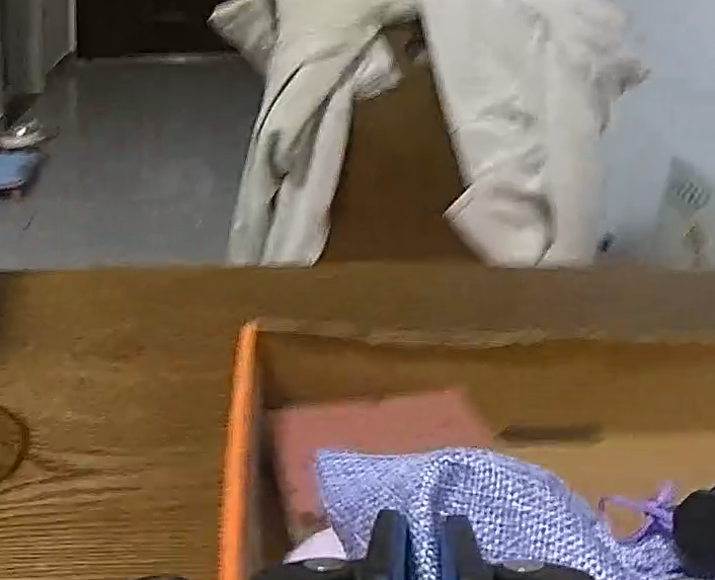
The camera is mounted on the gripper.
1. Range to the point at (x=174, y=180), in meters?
Approximately 2.697 meters
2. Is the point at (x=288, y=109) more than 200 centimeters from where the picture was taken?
No
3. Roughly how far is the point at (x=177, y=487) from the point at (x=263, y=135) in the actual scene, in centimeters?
Approximately 71.1 centimeters
